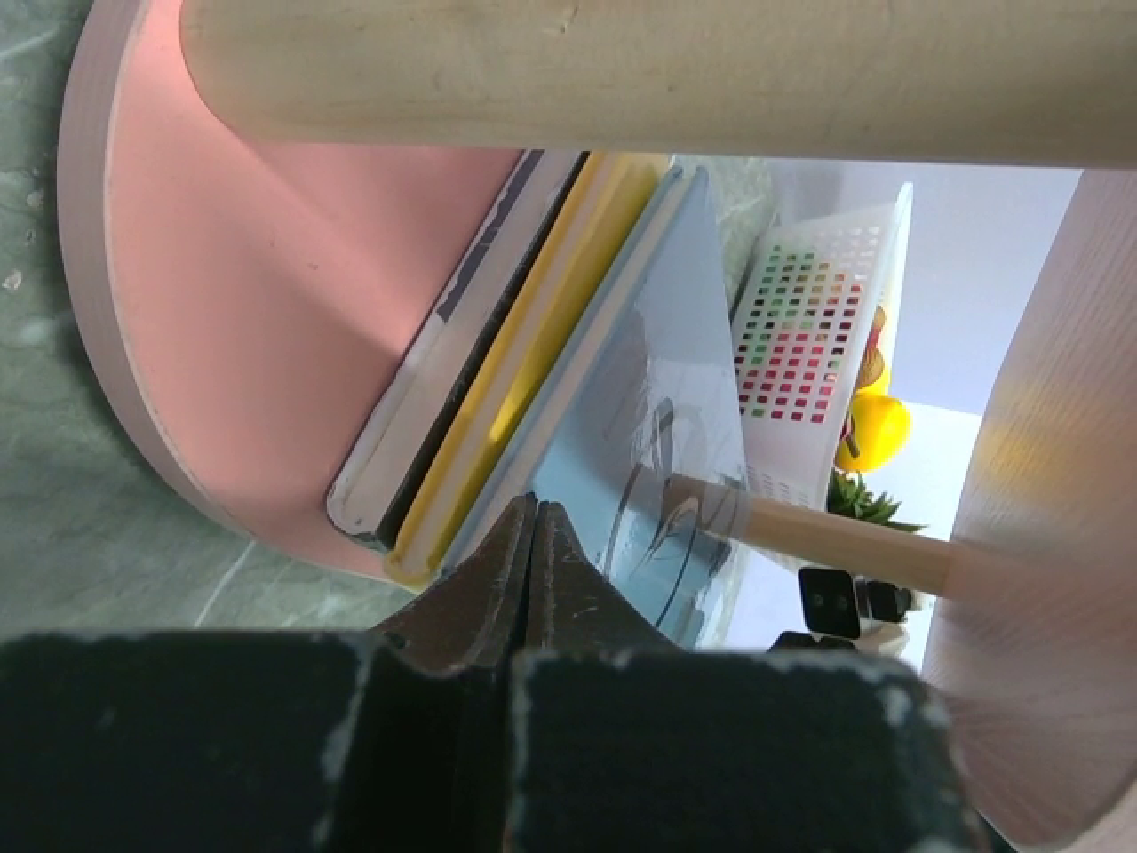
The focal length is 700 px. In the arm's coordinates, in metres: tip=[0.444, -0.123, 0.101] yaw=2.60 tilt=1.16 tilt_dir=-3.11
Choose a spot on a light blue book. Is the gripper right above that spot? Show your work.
Light blue book: pixel (633, 407)
Going straight down, the gripper lands at: (433, 486)
Error right in the image ≈ 0.068 m
Error up in the image ≈ 0.002 m
Image right, in the arm's axes = (cos(yaw), sin(yaw)) = (cos(2.60), sin(2.60)) = (-0.857, 0.516)
Image up, in the arm's axes = (-sin(yaw), cos(yaw)) = (-0.516, -0.857)
Move = error right * image right + error up * image up = 0.068 * (-0.857, 0.516) + 0.002 * (-0.516, -0.857) = (-0.059, 0.033) m
New position = tip + move = (0.444, -0.123) + (-0.059, 0.033) = (0.385, -0.090) m
Distance to move = sqrt((-0.059)^2 + 0.033^2) = 0.068 m
Lined up (within 0.02 m)? 0.068 >= 0.02, so no
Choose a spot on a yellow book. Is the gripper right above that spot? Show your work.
Yellow book: pixel (610, 196)
Going straight down, the gripper lands at: (433, 486)
Error right in the image ≈ 0.068 m
Error up in the image ≈ 0.062 m
Image right, in the arm's axes = (cos(yaw), sin(yaw)) = (cos(2.60), sin(2.60)) = (-0.857, 0.516)
Image up, in the arm's axes = (-sin(yaw), cos(yaw)) = (-0.516, -0.857)
Move = error right * image right + error up * image up = 0.068 * (-0.857, 0.516) + 0.062 * (-0.516, -0.857) = (-0.090, -0.018) m
New position = tip + move = (0.444, -0.123) + (-0.090, -0.018) = (0.354, -0.141) m
Distance to move = sqrt((-0.090)^2 + (-0.018)^2) = 0.092 m
Lined up (within 0.02 m)? 0.092 >= 0.02, so no
